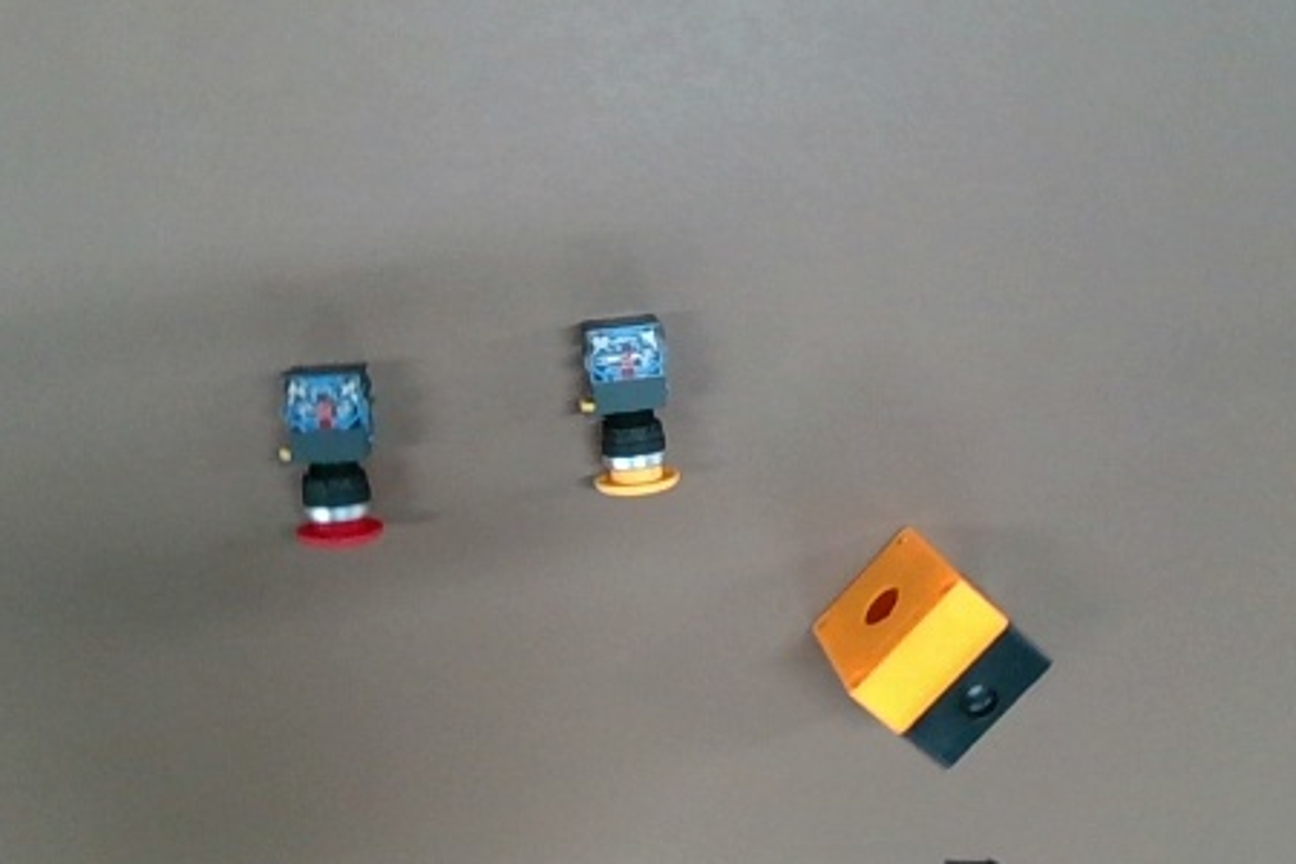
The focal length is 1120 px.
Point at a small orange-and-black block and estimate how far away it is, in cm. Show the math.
Pixel: (917, 640)
Edge pixels: (853, 585), (996, 718)
Size in the image = √((996 − 853)² + (718 − 585)²) = 195 px
Actual size ≈ 9.3 cm
Distance = focal length × actual size / size in the image = 1120 × 9.3 / 195 = 53.4 cm
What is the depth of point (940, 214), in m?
0.514
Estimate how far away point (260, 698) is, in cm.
53.7
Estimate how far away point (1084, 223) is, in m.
0.525
